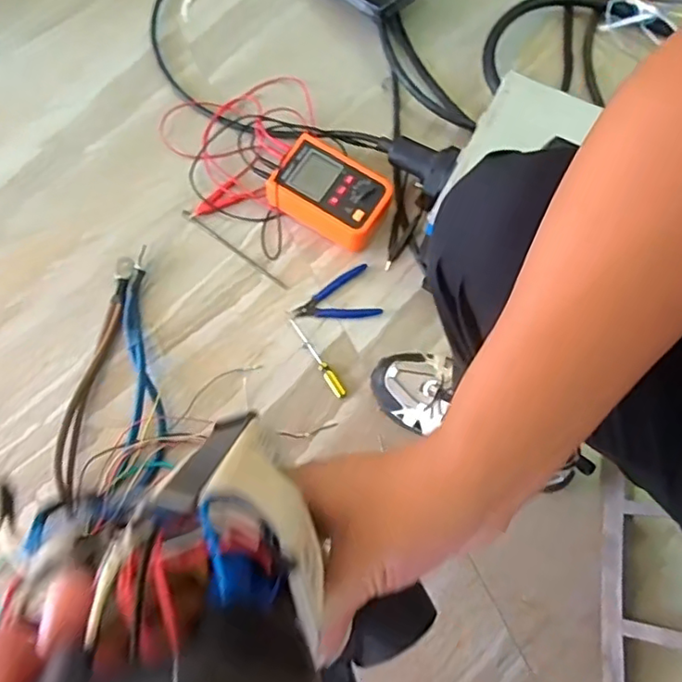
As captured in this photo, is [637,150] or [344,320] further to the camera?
[344,320]

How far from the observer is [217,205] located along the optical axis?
2.953 feet

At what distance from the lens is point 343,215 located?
2.737 ft

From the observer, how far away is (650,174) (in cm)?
25.6

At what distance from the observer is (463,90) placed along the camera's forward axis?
3.173 feet

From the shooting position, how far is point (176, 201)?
2.966 ft

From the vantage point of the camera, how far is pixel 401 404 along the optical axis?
76.5cm

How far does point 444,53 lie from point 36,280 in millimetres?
743

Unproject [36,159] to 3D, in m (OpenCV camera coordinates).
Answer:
(-0.474, -0.282, 0.925)

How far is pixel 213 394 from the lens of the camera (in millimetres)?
814

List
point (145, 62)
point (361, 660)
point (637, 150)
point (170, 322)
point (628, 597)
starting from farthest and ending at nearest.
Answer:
point (145, 62)
point (170, 322)
point (628, 597)
point (361, 660)
point (637, 150)

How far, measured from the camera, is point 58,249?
2.943 ft

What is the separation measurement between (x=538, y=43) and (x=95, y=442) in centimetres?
93.3

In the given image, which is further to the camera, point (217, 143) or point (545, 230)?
point (217, 143)

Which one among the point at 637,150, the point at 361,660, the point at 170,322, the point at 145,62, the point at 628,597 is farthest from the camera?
the point at 145,62

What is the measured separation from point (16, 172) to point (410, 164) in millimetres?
612

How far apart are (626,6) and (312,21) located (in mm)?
525

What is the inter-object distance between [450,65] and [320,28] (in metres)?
0.24

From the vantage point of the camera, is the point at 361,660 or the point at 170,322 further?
the point at 170,322

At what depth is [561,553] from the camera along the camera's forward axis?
29.95 inches

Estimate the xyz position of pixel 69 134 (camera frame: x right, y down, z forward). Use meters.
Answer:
(-0.421, -0.321, 0.924)

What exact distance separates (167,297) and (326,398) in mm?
277

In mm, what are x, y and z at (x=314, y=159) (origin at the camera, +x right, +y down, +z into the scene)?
(-38, -264, 866)
